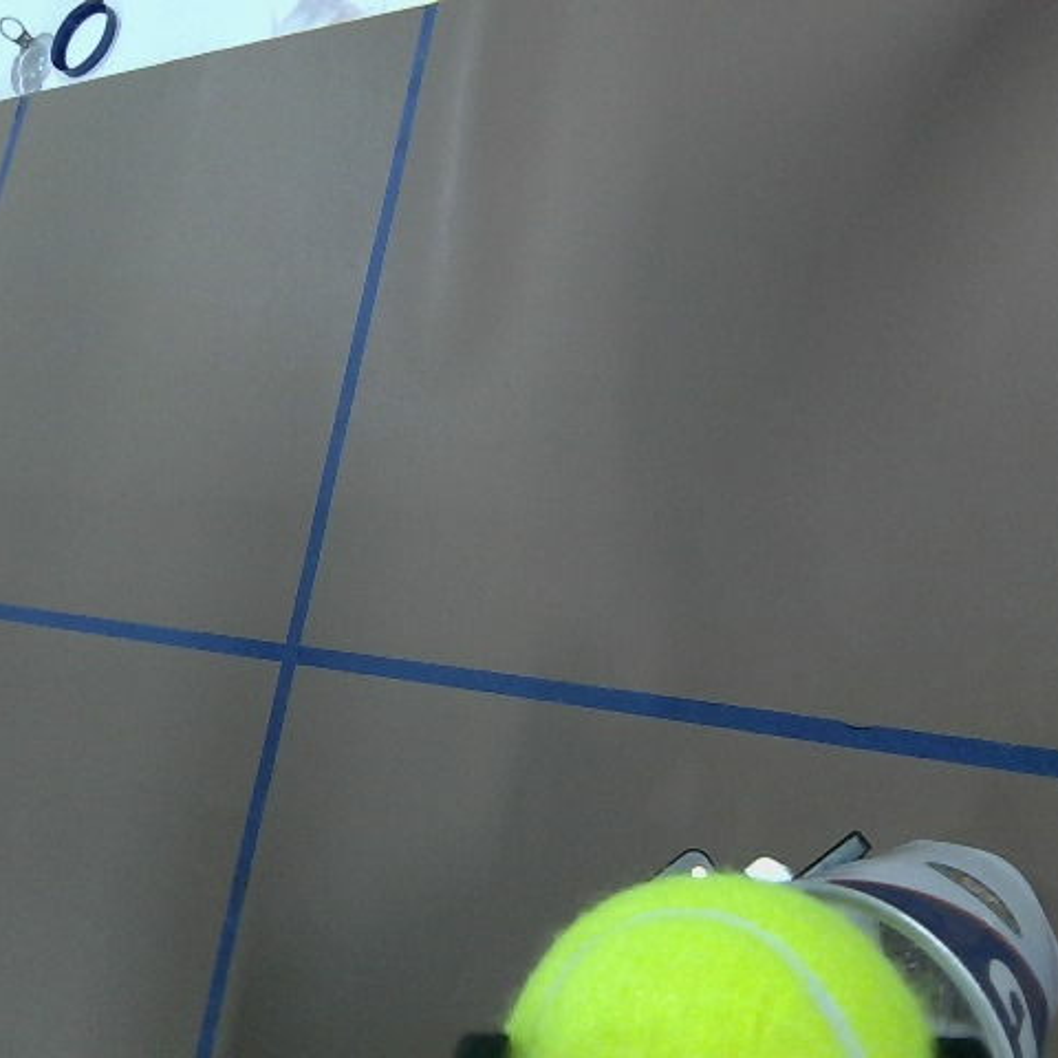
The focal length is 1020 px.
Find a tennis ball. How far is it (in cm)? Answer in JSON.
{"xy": [724, 964], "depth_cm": 14.1}
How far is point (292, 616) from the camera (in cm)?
55.5
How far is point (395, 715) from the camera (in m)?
0.510
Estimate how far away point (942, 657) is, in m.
0.403
